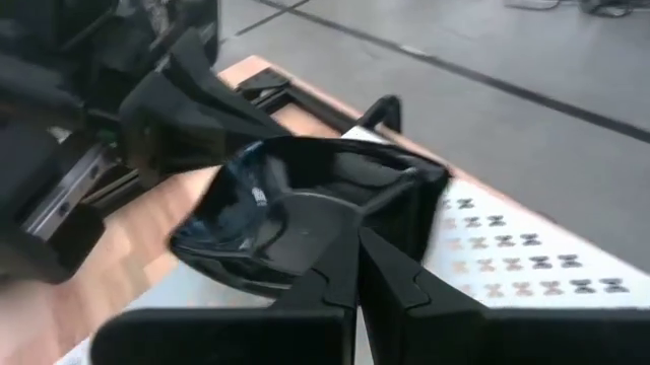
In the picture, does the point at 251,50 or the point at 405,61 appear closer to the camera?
the point at 405,61

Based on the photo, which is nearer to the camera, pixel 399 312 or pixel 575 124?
pixel 399 312

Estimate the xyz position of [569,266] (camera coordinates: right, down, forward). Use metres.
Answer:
(0.102, 0.034, 0.138)

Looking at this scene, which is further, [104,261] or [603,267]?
[104,261]

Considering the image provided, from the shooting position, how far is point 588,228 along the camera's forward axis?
1144 millimetres

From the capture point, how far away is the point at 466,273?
5.65 inches

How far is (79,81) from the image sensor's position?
0.143 metres

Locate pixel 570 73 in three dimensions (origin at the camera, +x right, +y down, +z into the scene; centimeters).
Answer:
(126.2, -57.7, 169.4)

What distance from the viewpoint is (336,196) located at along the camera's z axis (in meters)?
0.155

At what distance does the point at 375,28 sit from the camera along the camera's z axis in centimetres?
238.2

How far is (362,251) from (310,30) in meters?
2.746

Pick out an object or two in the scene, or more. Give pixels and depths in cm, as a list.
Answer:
- black plate [304,212]: 15.2 cm

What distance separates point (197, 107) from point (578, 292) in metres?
0.185

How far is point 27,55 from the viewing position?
0.143m

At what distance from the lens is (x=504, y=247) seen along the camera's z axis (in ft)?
0.486

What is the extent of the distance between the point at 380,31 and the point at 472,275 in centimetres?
248.1

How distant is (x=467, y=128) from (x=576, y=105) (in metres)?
0.514

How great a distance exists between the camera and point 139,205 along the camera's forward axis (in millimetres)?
399
